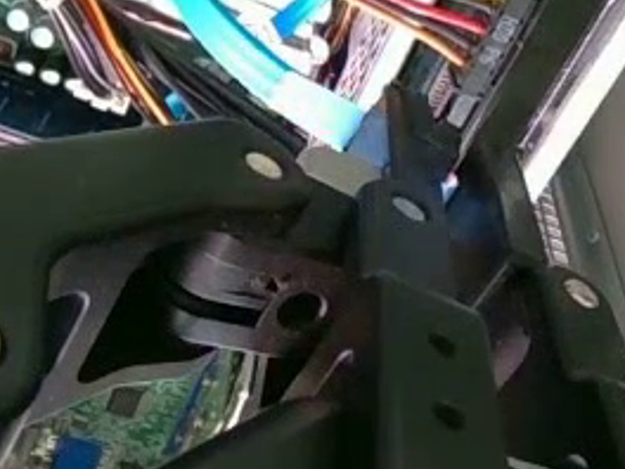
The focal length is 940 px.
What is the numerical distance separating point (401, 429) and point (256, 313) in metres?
0.038

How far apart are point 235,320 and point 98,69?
0.197 m

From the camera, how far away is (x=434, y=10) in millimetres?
173

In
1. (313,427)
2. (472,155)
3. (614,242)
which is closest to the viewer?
(313,427)

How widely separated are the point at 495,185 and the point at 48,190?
75 millimetres

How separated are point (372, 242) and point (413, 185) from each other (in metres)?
0.019

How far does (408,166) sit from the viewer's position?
0.134m

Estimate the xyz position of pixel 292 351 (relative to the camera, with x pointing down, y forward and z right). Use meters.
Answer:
(0.014, 0.112, -0.002)

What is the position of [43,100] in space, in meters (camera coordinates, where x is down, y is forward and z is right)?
(-0.048, 0.342, -0.096)

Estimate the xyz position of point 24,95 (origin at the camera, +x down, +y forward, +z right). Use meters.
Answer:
(-0.049, 0.340, -0.102)

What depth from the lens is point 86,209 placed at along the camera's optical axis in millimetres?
91

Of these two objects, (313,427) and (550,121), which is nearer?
(313,427)

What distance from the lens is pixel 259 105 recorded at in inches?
11.79

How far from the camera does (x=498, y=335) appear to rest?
126 mm

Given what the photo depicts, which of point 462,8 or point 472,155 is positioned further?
point 462,8

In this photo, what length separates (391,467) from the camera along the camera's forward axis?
0.074 m

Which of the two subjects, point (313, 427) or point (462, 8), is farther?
point (462, 8)

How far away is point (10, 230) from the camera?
3.29 inches

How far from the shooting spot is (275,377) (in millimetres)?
113

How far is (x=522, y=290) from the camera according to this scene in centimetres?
12.6

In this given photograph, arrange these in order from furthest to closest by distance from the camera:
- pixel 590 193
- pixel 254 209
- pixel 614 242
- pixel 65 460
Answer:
pixel 65 460 > pixel 590 193 > pixel 614 242 > pixel 254 209

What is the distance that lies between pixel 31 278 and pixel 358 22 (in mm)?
186
